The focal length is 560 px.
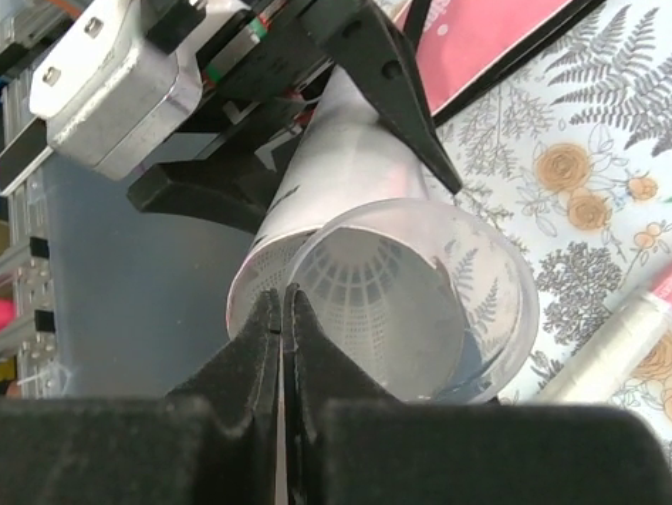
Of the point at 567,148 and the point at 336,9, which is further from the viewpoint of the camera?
the point at 567,148

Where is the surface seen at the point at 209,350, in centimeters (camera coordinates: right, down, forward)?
(-13.3, 10.3, 58.3)

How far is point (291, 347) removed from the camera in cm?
10.2

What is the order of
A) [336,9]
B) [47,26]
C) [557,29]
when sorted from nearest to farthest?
[336,9], [557,29], [47,26]

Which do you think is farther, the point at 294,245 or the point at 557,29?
the point at 557,29

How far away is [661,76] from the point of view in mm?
431

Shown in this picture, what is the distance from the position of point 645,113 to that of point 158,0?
406 millimetres

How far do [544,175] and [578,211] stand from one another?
1.53 inches

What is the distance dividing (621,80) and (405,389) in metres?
0.378

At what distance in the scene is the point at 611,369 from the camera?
369 millimetres

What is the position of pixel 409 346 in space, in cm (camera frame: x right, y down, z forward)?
(2.3, 2.9, 17.8)

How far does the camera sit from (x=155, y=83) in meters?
0.141

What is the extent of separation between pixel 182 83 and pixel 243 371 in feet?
0.300

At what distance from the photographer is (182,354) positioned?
599 millimetres

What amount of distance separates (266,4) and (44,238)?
69.1 centimetres

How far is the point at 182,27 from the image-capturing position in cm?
14.0

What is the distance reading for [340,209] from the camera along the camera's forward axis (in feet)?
0.534

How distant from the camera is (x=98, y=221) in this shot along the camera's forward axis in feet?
2.315

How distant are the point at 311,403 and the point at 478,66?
1.545 ft

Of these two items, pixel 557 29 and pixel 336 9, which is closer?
pixel 336 9

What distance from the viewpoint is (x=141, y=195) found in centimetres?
20.9

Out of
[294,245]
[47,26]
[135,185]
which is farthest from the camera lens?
[47,26]

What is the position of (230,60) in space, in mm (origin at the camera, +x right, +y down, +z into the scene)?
(-38, -69, 194)
